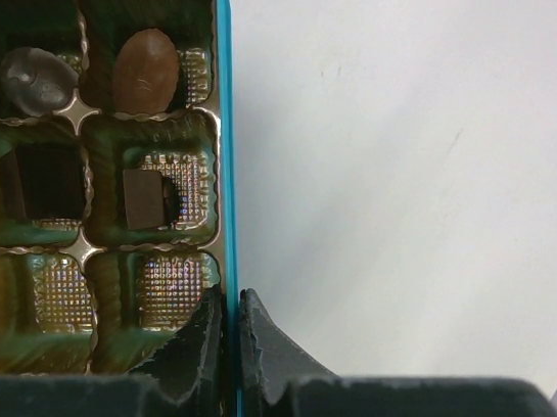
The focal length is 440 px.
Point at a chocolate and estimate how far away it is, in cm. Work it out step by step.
Position in the image: (146, 63)
Edges: (146, 30), (146, 113)
Span in pixels = 113 − 30 = 83 px
Actual span ≈ 2.9 cm
Depth = focal length × actual span / span in pixels = 440 × 2.9 / 83 = 15.4 cm
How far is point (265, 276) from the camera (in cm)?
23.4
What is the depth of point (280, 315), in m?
0.237
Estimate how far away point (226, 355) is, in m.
0.089
